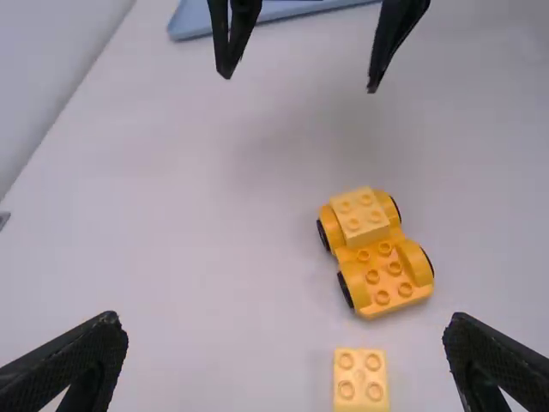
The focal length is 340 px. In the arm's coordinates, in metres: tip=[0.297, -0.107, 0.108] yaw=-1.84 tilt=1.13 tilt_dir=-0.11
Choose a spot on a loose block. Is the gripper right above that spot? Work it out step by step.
Loose block: pixel (361, 379)
Going straight down, the gripper lands at: (353, 396)
Offset right in the picture: about 0.005 m
Offset up in the picture: about 0.009 m
Picture right, in the arm's axes = (cos(yaw), sin(yaw)) = (cos(-1.84), sin(-1.84)) = (-0.266, -0.964)
Picture up, in the arm's axes = (-sin(yaw), cos(yaw)) = (0.964, -0.266)
Move = offset right * picture right + offset up * picture up = 0.005 * (-0.266, -0.964) + 0.009 * (0.964, -0.266) = (0.007, -0.007) m
New position = tip + move = (0.297, -0.107) + (0.007, -0.007) = (0.304, -0.114) m
Length of the move = sqrt(0.007^2 + (-0.007)^2) = 0.010 m
Lined up (within 0.02 m)? 0.010 < 0.02, so yes
